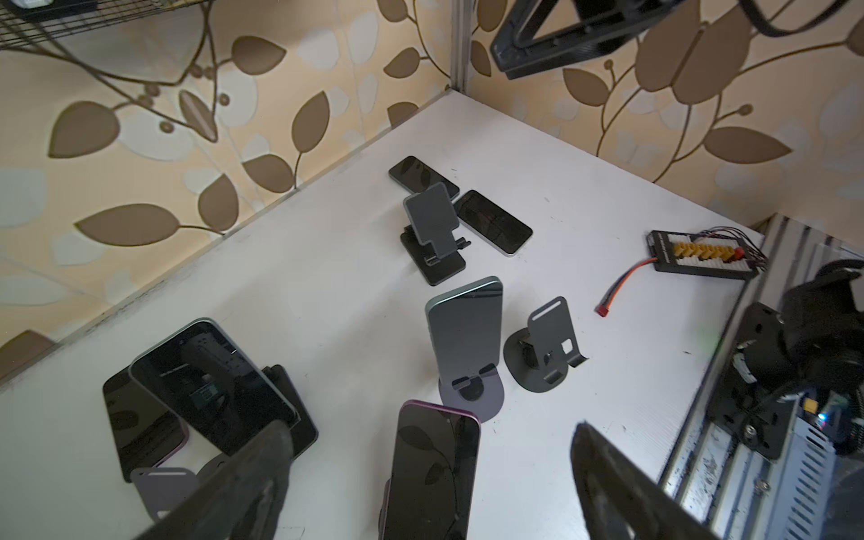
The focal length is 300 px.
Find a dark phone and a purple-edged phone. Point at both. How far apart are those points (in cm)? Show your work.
Dark phone: at (481, 214), depth ≈ 54.7 cm
Purple-edged phone: at (427, 505), depth ≈ 25.4 cm
Gap across the image ≈ 29.3 cm
Depth gap = 54.7 - 25.4 = 29.3 cm
Straight-line distance = √(gap across the image² + depth gap²) = √(29.3² + 29.3²) = 41.4 cm
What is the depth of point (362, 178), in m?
0.624
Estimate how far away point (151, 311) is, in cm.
47.7
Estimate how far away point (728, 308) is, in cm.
44.0
